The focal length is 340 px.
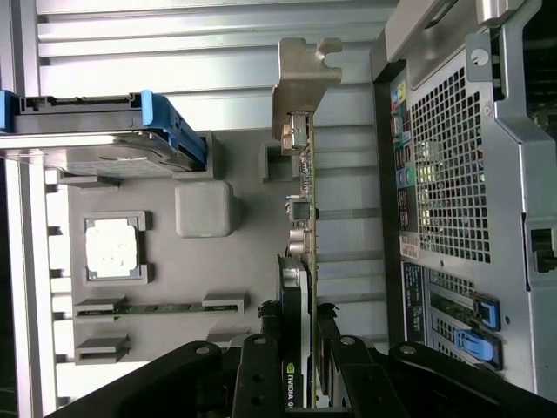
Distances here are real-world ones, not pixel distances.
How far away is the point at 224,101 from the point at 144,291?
0.625 ft

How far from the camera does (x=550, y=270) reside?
154 mm

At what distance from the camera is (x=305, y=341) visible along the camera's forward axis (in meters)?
0.14

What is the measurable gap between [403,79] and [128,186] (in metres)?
0.26

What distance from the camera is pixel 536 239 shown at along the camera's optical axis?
15.4 cm

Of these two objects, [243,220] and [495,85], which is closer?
[495,85]

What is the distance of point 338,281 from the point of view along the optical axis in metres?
0.32

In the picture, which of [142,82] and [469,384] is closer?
[469,384]

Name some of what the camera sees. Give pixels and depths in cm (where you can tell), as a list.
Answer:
- gpu (304,200)
- tray (244,279): 31.5 cm

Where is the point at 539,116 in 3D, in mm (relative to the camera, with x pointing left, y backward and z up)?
(-233, -301, 86)

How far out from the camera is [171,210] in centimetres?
31.4

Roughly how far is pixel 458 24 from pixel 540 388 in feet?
0.72

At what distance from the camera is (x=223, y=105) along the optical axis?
0.32 metres

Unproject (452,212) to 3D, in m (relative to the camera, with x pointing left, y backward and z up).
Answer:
(-0.110, -0.215, 0.000)

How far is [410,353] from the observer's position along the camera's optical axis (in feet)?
0.33

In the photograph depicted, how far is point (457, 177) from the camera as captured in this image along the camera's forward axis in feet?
0.68

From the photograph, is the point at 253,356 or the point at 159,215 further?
the point at 159,215

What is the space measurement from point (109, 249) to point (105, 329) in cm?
7.7
